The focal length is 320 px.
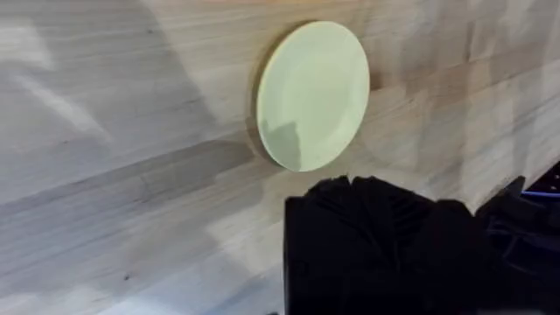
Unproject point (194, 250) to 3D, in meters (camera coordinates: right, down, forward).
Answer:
(-0.061, 0.066, 0.235)

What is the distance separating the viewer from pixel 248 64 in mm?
211

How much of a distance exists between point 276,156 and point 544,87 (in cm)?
61.6

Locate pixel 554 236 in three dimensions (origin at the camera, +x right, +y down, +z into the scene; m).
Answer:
(0.493, 0.135, 0.568)

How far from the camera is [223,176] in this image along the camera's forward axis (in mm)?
228

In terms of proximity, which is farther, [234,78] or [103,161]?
[234,78]

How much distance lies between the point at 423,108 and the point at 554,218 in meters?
0.443

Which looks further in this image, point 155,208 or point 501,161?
point 501,161

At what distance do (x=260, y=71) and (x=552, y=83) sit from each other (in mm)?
667

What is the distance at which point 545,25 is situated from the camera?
492 millimetres

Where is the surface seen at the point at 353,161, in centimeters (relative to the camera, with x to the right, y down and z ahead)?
(7.5, 0.1, 31.5)

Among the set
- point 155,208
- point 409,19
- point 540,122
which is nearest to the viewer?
point 155,208

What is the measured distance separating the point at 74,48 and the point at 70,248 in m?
0.109

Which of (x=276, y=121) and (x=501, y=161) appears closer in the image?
(x=276, y=121)

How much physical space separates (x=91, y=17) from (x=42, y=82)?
3.8 centimetres

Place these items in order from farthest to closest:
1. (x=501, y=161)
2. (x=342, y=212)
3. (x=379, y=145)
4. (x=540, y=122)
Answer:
1. (x=540, y=122)
2. (x=501, y=161)
3. (x=379, y=145)
4. (x=342, y=212)

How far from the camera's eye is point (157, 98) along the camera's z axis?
183 millimetres

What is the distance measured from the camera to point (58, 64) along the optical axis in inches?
5.94

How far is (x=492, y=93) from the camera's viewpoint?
1.500 ft

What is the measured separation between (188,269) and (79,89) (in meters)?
0.144

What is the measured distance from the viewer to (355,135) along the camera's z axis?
30.3 cm

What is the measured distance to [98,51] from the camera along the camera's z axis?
15.9cm

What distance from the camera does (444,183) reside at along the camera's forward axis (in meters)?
0.465
